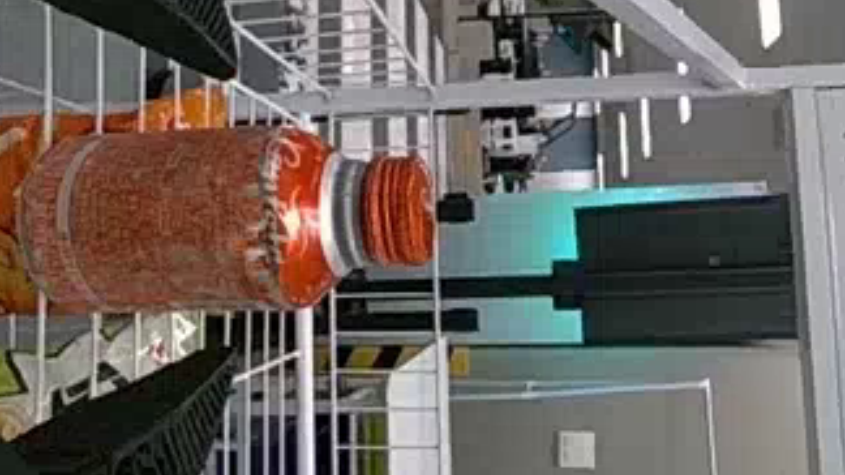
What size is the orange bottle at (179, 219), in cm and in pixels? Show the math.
Physical size: about 13.3 cm
Opposite edges: (19, 223), (431, 214)
Size in pixels = sqrt((431 - 19)^2 + (223 - 214)^2) = 412 px
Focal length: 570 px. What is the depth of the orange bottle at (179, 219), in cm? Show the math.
Depth = focal length * physical size / size in pixels = 570 * 13.3 / 412 = 18.4 cm
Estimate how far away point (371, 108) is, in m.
0.42
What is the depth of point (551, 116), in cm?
775.6
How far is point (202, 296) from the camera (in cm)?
18.2
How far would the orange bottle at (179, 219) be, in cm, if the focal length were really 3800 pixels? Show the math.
Depth = focal length * physical size / size in pixels = 3800 * 13.3 / 412 = 122.7 cm
